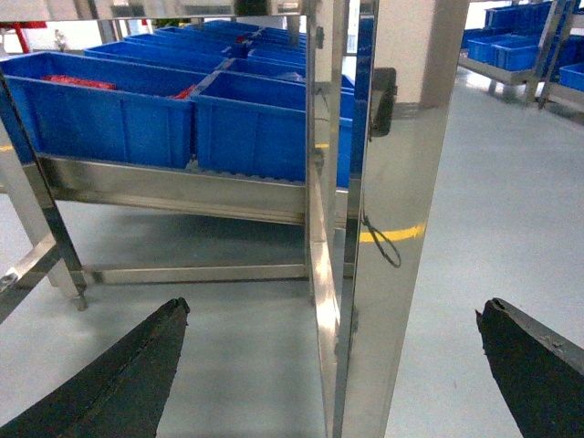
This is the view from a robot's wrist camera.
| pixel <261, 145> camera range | 85.5 cm |
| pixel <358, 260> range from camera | 21.6 cm |
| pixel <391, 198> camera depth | 19.4 cm |
